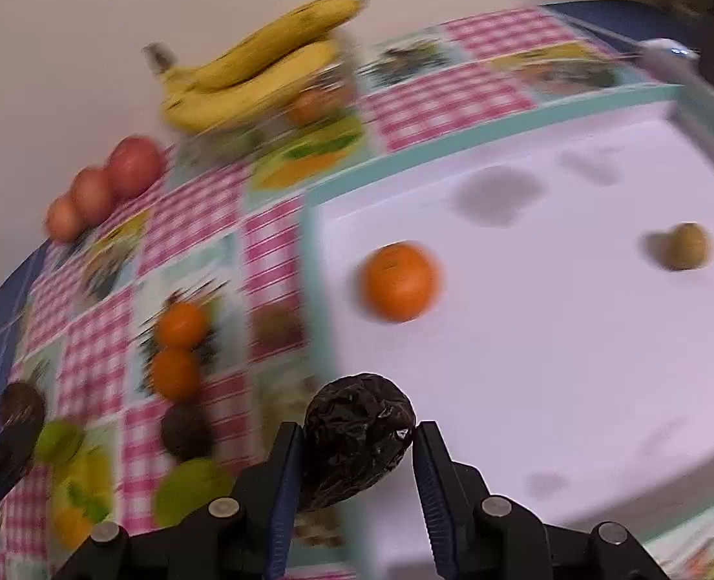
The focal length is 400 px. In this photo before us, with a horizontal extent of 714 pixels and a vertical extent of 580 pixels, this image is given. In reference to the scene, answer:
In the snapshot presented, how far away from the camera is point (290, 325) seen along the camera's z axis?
0.788ft

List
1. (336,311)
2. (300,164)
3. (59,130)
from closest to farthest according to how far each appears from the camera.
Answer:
(336,311) < (300,164) < (59,130)

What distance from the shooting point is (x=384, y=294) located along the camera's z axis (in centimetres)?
18.8

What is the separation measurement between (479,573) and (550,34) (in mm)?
467

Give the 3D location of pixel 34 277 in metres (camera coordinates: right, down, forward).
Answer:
(-0.532, -0.037, 0.497)

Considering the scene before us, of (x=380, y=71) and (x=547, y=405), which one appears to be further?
(x=380, y=71)

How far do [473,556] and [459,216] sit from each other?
197 millimetres

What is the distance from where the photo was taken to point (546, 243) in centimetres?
20.0

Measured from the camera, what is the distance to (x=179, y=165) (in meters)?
0.44

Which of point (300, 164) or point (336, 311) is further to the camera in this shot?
point (300, 164)

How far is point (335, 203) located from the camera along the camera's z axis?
0.26m

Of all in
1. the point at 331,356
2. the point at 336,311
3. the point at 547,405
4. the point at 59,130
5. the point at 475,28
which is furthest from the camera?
the point at 59,130

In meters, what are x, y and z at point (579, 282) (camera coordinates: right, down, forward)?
(0.114, -0.006, 0.182)

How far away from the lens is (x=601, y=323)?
0.17m

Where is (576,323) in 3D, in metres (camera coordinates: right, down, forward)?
(0.107, 0.014, 0.173)

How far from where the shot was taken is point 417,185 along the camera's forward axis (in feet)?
0.82

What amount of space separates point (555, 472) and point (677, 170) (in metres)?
0.21

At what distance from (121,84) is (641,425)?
0.61 metres

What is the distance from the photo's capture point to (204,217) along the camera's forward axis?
1.083 ft

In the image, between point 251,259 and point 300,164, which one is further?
point 300,164

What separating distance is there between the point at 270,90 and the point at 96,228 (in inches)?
13.03

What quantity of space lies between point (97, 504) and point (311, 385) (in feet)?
0.67

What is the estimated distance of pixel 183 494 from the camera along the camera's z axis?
166 millimetres
